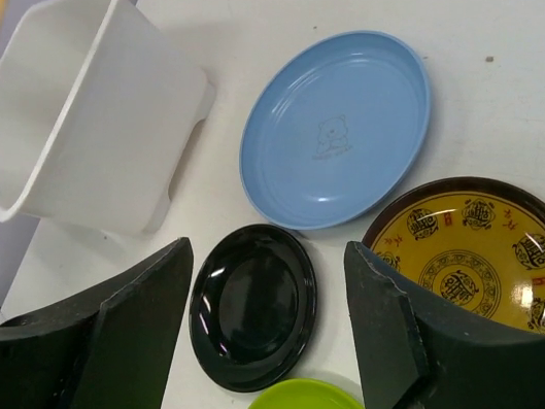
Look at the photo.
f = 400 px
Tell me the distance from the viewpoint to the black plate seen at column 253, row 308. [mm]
376 mm

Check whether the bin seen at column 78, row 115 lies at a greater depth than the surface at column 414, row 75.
Yes

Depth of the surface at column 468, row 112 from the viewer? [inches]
12.3 in

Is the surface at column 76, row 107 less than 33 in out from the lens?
Yes

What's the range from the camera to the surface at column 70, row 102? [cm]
38.6 cm

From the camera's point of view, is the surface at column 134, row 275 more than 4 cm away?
Yes

